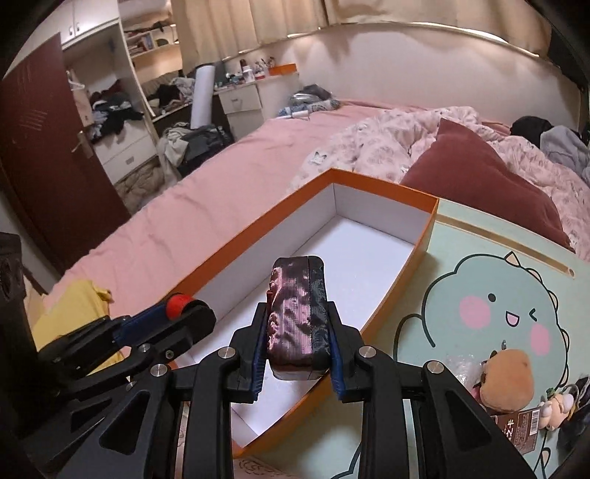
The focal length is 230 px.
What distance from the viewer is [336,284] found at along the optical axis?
0.207 m

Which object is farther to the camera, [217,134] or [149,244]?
[217,134]

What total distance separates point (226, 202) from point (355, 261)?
0.526m

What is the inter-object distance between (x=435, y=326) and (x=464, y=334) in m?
0.029

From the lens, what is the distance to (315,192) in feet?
0.768

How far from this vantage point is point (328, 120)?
1031 millimetres

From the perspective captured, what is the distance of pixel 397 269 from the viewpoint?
0.205 metres

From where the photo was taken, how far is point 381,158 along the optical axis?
52.2 centimetres

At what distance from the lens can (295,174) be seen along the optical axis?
2.160 ft

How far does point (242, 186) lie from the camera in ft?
2.305

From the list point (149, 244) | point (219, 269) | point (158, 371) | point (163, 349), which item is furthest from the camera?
point (149, 244)

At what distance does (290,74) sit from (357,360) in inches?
63.45

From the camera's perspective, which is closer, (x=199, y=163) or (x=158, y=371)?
(x=158, y=371)

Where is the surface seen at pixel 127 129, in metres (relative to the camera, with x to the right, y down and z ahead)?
(-1.233, -0.906, 1.149)

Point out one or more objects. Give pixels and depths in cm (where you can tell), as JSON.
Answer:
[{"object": "dark red brocade pouch", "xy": [298, 313], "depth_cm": 9.3}, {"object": "small chick toy", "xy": [557, 413]}, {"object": "spool", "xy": [179, 304], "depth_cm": 11.9}, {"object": "brown packet", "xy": [516, 431]}, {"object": "brown plush", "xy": [507, 380]}, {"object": "mint lap table", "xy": [479, 236], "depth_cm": 20.6}]

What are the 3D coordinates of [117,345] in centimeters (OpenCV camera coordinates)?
(-10.7, 5.7, 9.7)

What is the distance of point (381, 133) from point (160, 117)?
1606 millimetres

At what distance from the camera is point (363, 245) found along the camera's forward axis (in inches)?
9.24
